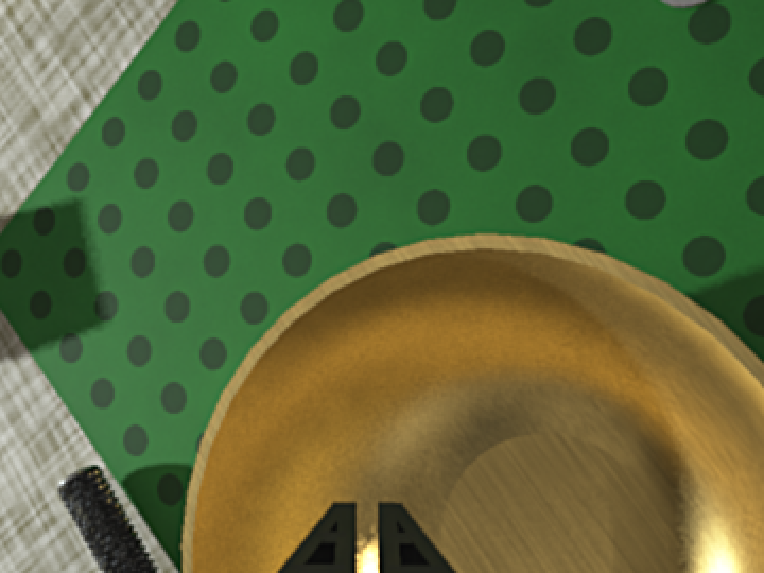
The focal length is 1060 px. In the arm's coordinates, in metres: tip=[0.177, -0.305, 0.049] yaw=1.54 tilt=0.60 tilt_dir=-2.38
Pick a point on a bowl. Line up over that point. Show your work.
Bowl: at (554, 484)
Going straight down, the gripper lands at: (573, 462)
Error right in the picture ≈ -0.005 m
Error up in the picture ≈ -0.006 m
Picture right, in the arm's axes = (cos(yaw), sin(yaw)) = (cos(1.54), sin(1.54)) = (0.031, 1.000)
Picture up, in the arm's axes = (-sin(yaw), cos(yaw)) = (-1.000, 0.031)
Move = error right * picture right + error up * picture up = -0.005 * (0.031, 1.000) + (-0.006) * (-1.000, 0.031) = (0.006, -0.005) m
New position = tip + move = (0.177, -0.305) + (0.006, -0.005) = (0.183, -0.310) m
Distance to move = sqrt(0.006^2 + (-0.005)^2) = 0.008 m
Lined up to begin with (within 0.02 m)? 0.008 < 0.02, so yes
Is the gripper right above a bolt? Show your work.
Bolt: at (128, 571)
Going straight down, the gripper lands at: (573, 462)
Error right in the picture ≈ -0.133 m
Error up in the picture ≈ -0.038 m
Picture right, in the arm's axes = (cos(yaw), sin(yaw)) = (cos(1.54), sin(1.54)) = (0.031, 1.000)
Picture up, in the arm's axes = (-sin(yaw), cos(yaw)) = (-1.000, 0.031)
Move = error right * picture right + error up * picture up = -0.133 * (0.031, 1.000) + (-0.038) * (-1.000, 0.031) = (0.034, -0.134) m
New position = tip + move = (0.177, -0.305) + (0.034, -0.134) = (0.211, -0.439) m
Distance to move = sqrt(0.034^2 + (-0.134)^2) = 0.138 m
Lined up (within 0.02 m)? 0.138 >= 0.02, so no
